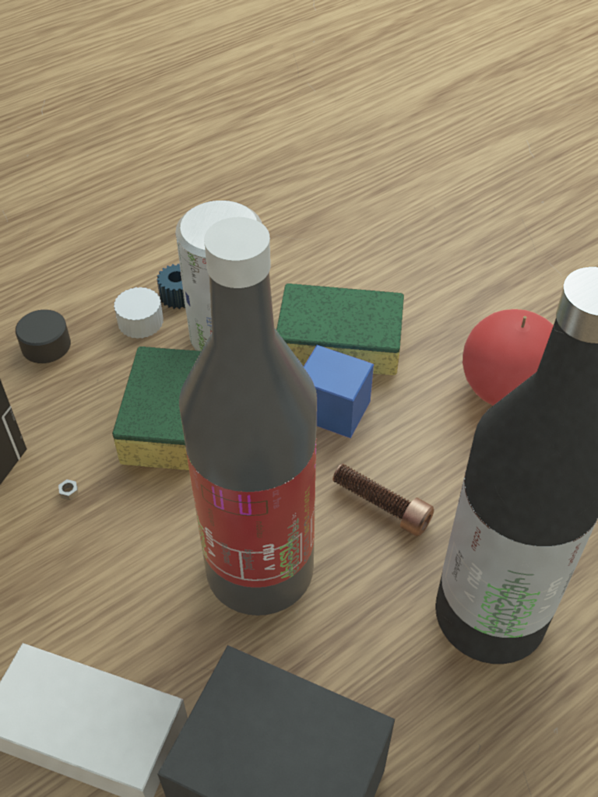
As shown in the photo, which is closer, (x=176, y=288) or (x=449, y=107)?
(x=176, y=288)

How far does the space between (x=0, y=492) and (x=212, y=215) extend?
0.263 meters

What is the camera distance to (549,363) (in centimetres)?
43.5

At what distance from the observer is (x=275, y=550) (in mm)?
575

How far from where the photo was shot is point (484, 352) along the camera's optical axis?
0.708 meters

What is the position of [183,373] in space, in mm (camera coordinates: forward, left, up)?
(725, 89, 20)

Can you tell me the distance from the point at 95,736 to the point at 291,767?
0.134 m

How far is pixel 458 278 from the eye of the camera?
0.848m

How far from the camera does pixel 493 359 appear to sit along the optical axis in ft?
2.308

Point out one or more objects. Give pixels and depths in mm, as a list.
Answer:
- cylinder [43, 336]: 769 mm
- gear [171, 286]: 808 mm

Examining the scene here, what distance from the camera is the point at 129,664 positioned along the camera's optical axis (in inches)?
24.23

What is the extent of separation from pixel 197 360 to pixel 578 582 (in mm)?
328

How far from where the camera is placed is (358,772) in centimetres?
48.6

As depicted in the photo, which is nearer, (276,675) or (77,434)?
(276,675)

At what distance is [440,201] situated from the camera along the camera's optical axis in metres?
0.916

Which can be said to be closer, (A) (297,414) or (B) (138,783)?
(A) (297,414)

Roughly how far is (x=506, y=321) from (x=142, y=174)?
1.395 feet

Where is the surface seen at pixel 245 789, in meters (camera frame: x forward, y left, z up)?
(0.481, 0.027, -0.200)
